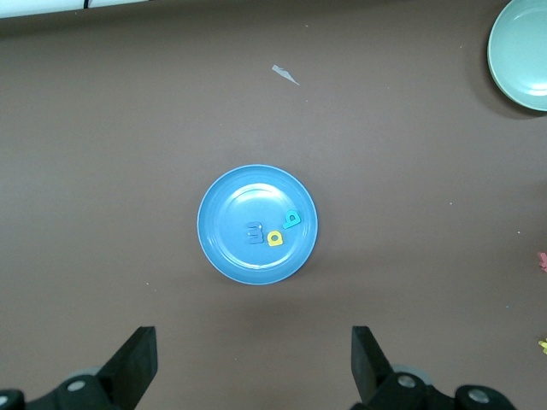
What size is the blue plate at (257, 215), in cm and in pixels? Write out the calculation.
Actual span ≈ 19.7 cm
Edge pixels: (197, 224), (317, 224)
Span in the image = 317 - 197 = 120 px
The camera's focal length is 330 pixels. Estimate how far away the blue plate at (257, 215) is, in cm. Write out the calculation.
Depth = focal length × actual span / span in the image = 330 × 19.7 / 120 = 54.2 cm
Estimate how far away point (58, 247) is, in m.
0.579
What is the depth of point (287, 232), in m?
0.555
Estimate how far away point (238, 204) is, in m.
0.557
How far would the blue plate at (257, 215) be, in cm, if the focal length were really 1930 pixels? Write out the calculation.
Depth = focal length × actual span / span in the image = 1930 × 19.7 / 120 = 316.8 cm
